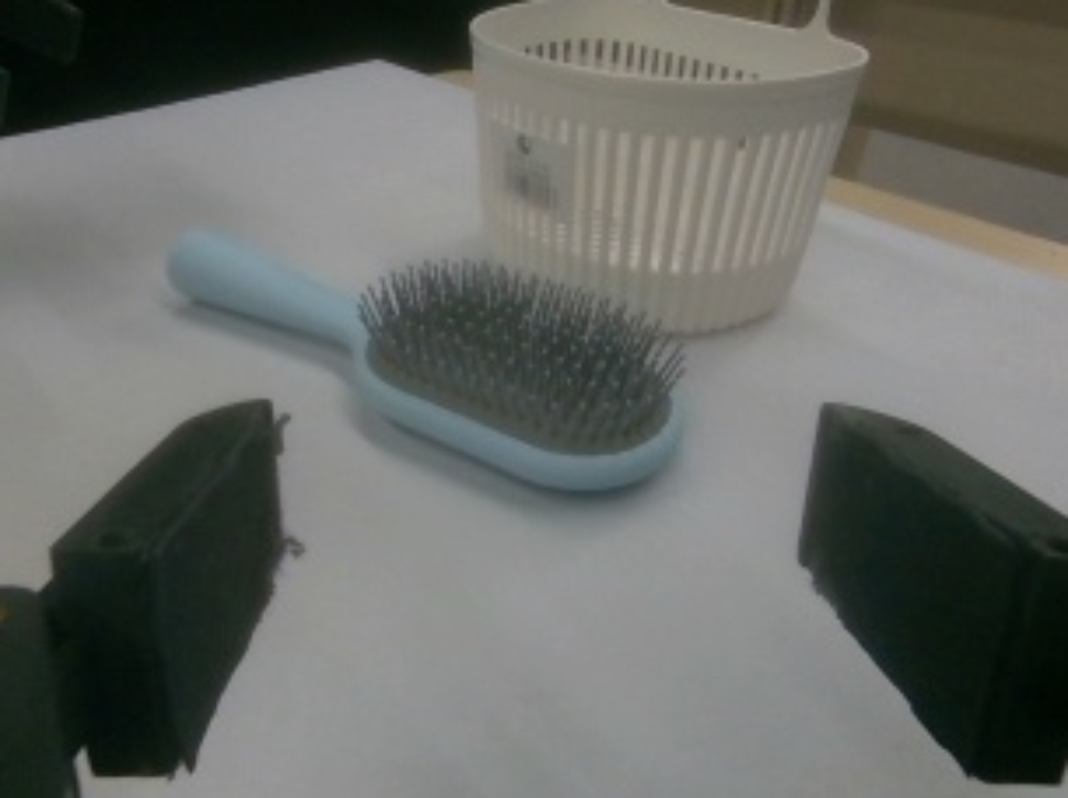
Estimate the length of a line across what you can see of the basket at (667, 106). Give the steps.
Physical size ≈ 13.6 cm
Opposite edges: (481, 154), (835, 154)
Size in pixels = 835 − 481 = 354 px
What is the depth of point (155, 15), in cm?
70.6
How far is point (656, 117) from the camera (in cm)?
25.5
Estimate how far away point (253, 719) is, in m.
0.18
